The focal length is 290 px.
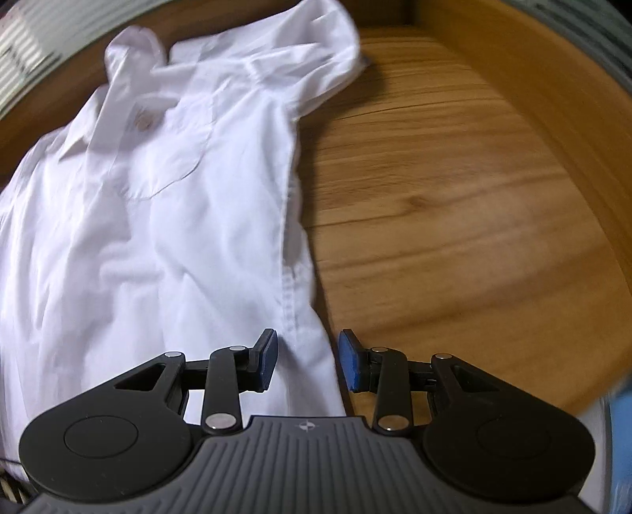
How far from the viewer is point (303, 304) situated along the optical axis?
0.474 feet

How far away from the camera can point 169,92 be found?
10.26 inches

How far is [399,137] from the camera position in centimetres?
23.5

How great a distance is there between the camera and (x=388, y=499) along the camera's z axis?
0.035 meters

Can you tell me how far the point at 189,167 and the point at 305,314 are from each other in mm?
157

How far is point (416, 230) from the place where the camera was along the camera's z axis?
19.6 centimetres

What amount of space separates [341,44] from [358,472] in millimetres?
343

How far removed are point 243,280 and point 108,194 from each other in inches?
7.05

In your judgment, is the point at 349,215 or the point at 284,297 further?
the point at 349,215

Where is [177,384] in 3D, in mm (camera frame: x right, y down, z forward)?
(-40, 32, 72)

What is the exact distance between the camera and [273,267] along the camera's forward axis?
151 millimetres

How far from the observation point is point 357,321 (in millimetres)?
176

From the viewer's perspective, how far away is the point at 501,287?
172 mm

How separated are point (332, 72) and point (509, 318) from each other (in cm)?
25.8

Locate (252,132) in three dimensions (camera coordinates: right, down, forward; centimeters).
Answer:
(-5.3, -10.9, 20.8)

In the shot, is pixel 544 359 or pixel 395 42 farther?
pixel 395 42

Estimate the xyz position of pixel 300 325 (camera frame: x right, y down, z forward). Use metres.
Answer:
(-0.009, 0.026, 0.138)

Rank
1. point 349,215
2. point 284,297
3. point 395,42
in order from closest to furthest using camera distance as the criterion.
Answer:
point 284,297
point 349,215
point 395,42

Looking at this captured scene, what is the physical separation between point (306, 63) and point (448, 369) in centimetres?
28.3

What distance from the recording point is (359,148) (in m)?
0.233

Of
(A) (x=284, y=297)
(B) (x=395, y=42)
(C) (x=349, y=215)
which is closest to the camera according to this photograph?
(A) (x=284, y=297)

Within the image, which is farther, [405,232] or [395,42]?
[395,42]

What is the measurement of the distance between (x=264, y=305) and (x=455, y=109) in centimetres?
27.0
